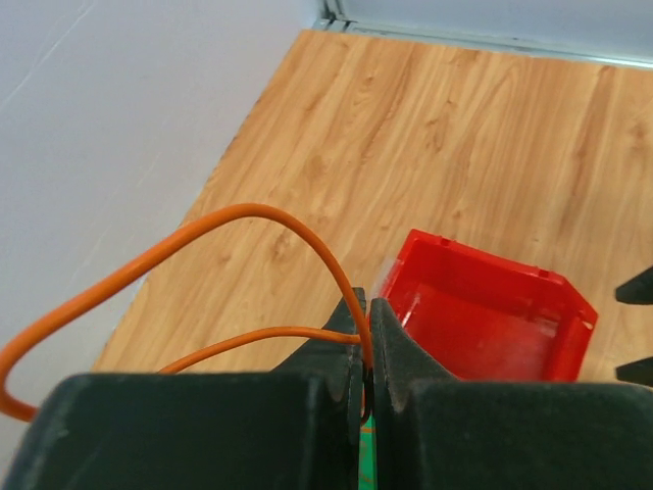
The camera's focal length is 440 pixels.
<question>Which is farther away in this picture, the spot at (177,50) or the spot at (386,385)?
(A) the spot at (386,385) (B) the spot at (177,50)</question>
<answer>B</answer>
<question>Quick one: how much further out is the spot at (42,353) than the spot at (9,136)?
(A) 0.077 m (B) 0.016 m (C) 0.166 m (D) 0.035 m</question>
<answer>A</answer>
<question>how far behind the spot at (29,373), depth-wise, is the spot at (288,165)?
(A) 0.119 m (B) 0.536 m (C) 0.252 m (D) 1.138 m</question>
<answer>A</answer>
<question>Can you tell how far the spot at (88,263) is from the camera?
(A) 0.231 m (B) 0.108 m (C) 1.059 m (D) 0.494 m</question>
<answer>D</answer>
